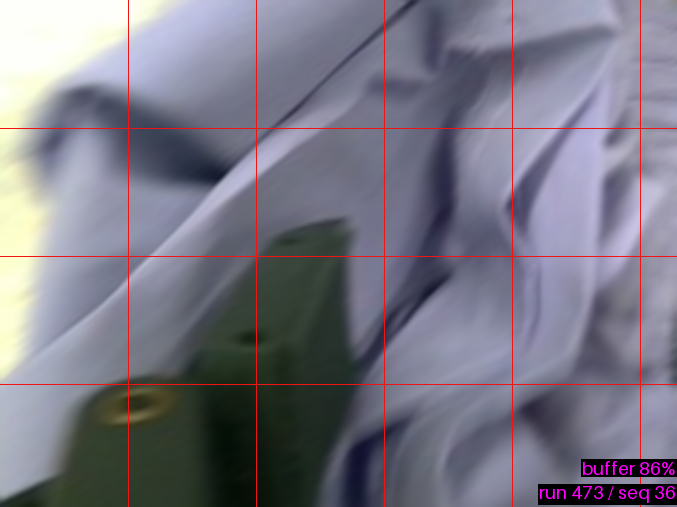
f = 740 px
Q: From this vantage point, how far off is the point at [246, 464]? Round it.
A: 0.08 m
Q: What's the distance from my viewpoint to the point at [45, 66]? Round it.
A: 0.20 m
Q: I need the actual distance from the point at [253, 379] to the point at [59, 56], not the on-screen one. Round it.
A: 0.16 m
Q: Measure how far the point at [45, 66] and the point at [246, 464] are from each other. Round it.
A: 0.16 m
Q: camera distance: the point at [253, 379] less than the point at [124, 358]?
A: Yes
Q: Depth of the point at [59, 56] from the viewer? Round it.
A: 0.20 m
